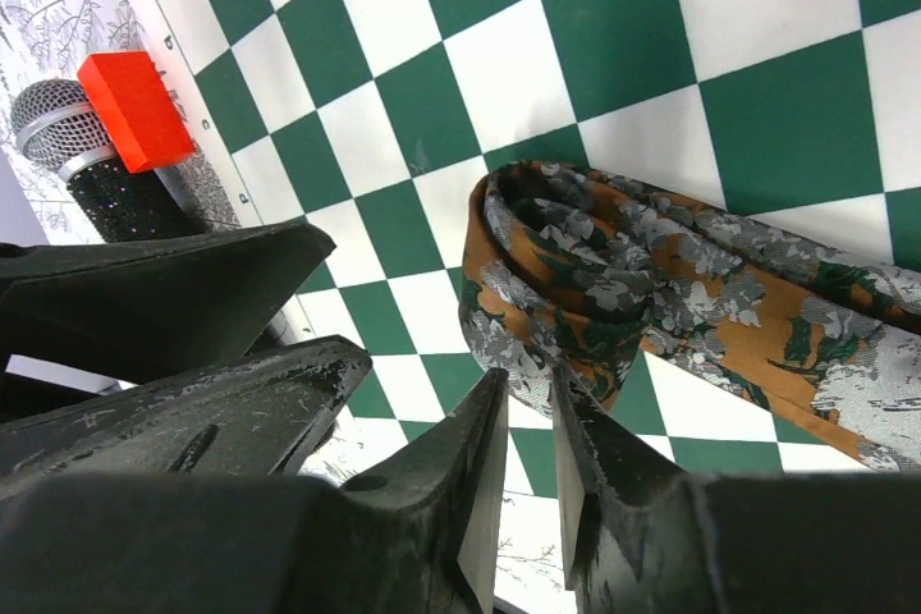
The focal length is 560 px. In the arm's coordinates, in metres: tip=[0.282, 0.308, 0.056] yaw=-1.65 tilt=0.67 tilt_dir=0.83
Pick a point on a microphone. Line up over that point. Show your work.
Microphone: at (125, 201)
Spot straight below the gripper: (538, 373)
Offset right in the picture ≈ -0.255 m
Offset up in the picture ≈ 0.009 m
Picture right, in the arm's axes = (cos(yaw), sin(yaw)) = (cos(-1.65), sin(-1.65)) = (-0.079, -0.997)
Picture up, in the arm's axes = (-sin(yaw), cos(yaw)) = (0.997, -0.079)
Move = offset right × picture right + offset up × picture up = -0.255 × (-0.079, -0.997) + 0.009 × (0.997, -0.079) = (0.029, 0.254) m
New position = tip + move = (0.282, 0.308) + (0.029, 0.254) = (0.311, 0.562) m
Distance to move = √(0.029² + 0.254²) = 0.256 m
Lined up to begin with (within 0.02 m)? 0.256 ≥ 0.02, so no
